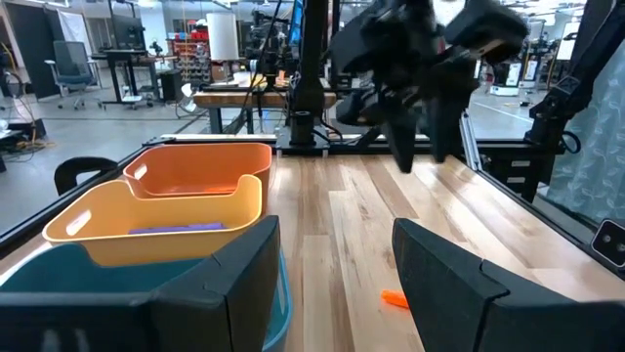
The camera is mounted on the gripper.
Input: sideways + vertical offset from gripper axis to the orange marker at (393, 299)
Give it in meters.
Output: You'd move 0.070 m to the right and 0.175 m down.
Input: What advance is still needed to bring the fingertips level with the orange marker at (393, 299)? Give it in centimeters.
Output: Roughly 16.9 cm ahead of the tips.
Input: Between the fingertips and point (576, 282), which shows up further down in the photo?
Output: In the photo, point (576, 282) appears further down.
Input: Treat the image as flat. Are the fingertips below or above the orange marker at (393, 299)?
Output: The fingertips appear above the orange marker at (393, 299) in the image.
